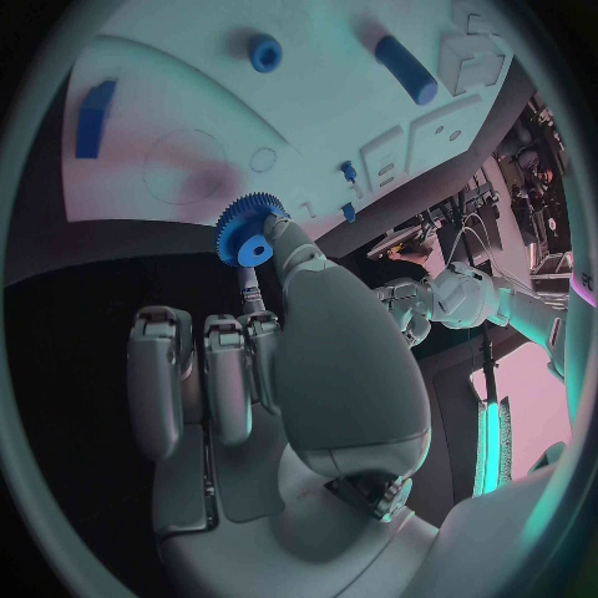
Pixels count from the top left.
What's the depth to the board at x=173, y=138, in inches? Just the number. 2.7
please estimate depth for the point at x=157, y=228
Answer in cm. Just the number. 13.0
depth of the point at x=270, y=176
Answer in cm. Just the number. 14.4
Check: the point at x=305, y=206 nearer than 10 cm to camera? No
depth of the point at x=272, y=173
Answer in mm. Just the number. 142
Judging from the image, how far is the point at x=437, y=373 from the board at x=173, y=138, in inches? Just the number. 108.9
